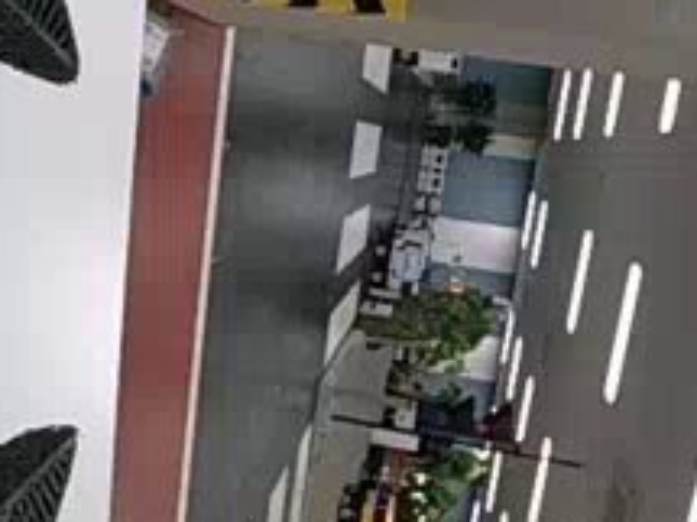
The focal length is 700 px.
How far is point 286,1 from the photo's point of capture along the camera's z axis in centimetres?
196.6

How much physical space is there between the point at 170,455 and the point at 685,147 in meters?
4.345

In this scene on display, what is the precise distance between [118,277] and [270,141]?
137.21 inches

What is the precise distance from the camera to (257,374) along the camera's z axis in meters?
4.414

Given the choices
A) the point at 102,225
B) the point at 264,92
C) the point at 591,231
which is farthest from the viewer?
the point at 591,231

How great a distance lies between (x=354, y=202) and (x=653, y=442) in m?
3.489

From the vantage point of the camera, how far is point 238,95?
3.260 meters

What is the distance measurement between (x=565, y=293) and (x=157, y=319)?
7.240 metres

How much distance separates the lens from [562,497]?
7.357 m

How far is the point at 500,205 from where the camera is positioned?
13.670m

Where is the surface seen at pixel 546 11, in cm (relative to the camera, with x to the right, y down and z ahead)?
(51.9, -65.6, 182.8)

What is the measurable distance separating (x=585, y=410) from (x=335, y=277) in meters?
2.942

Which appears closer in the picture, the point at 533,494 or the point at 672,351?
the point at 672,351

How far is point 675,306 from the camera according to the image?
4.968 m

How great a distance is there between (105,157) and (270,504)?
5190mm

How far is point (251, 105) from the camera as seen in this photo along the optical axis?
3.453m

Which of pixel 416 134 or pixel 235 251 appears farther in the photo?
pixel 416 134

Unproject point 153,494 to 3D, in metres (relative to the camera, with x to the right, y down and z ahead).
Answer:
(-0.848, 1.018, 3.072)

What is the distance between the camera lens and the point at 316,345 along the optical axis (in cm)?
611.6

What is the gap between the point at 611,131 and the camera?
312.55 inches

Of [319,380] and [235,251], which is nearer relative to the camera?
[235,251]

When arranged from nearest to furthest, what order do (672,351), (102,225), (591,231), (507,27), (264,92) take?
1. (102,225)
2. (507,27)
3. (264,92)
4. (672,351)
5. (591,231)

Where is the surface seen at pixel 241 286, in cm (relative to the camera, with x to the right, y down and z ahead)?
(-57.4, 13.9, 378.7)
